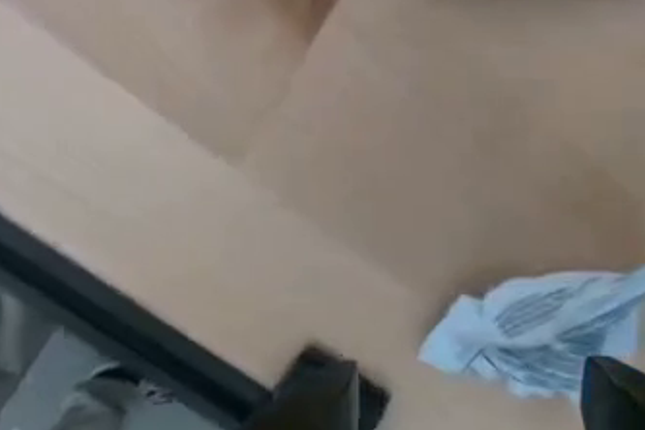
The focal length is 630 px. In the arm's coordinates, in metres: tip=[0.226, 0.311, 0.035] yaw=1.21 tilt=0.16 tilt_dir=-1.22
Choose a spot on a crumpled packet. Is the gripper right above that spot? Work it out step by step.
Crumpled packet: pixel (547, 332)
Where the gripper would land: (474, 310)
Gap right in the picture: about 0.015 m
Gap up in the picture: about -0.003 m
Picture right, in the arm's axes = (cos(yaw), sin(yaw)) = (cos(1.21), sin(1.21)) = (0.353, 0.936)
Picture up, in the arm's axes = (-sin(yaw), cos(yaw)) = (-0.936, 0.353)
Move = gap right * picture right + gap up * picture up = 0.015 * (0.353, 0.936) + (-0.003) * (-0.936, 0.353) = (0.008, 0.013) m
Target = tip + move = (0.226, 0.311) + (0.008, 0.013) = (0.234, 0.324) m
Distance to move = sqrt(0.008^2 + 0.013^2) = 0.015 m
Lined up (within 0.02 m)? 0.015 < 0.02, so yes
